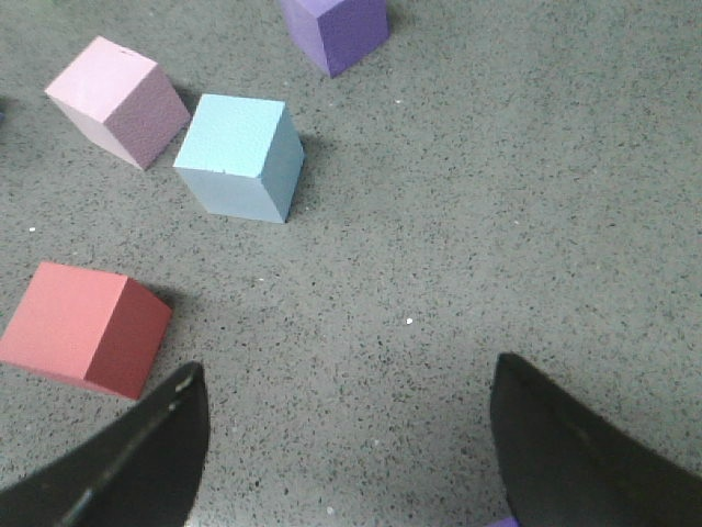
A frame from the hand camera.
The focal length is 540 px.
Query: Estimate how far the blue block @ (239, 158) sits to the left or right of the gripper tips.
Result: Left 0.072 meters
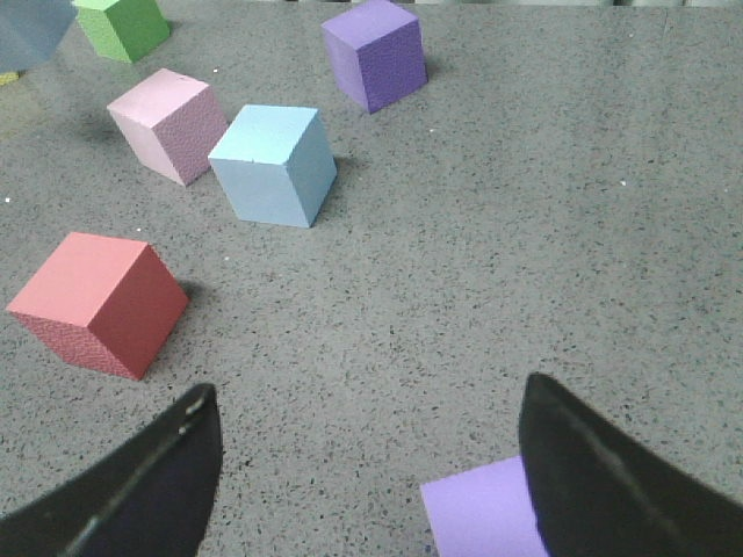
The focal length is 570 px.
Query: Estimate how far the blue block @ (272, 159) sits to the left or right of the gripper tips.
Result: Left 0.067 meters
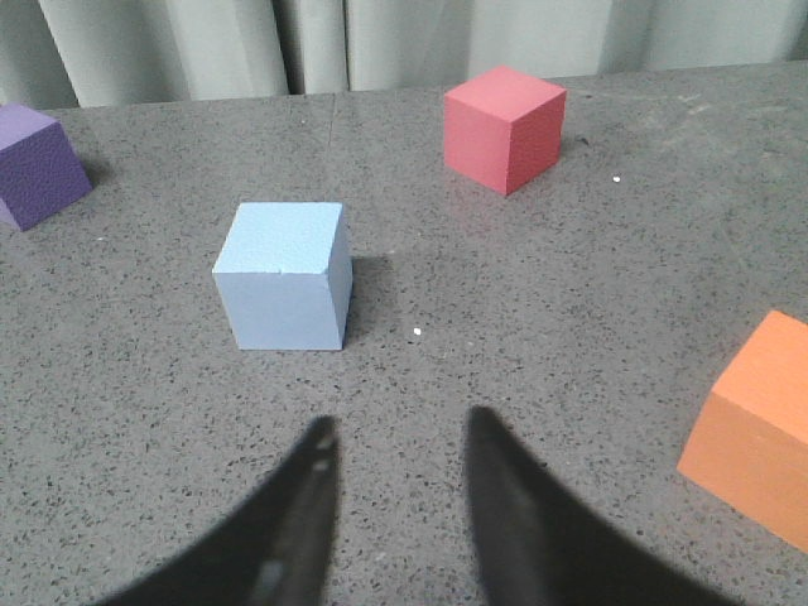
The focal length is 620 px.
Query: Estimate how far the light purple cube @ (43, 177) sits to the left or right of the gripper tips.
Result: Left 0.258 meters
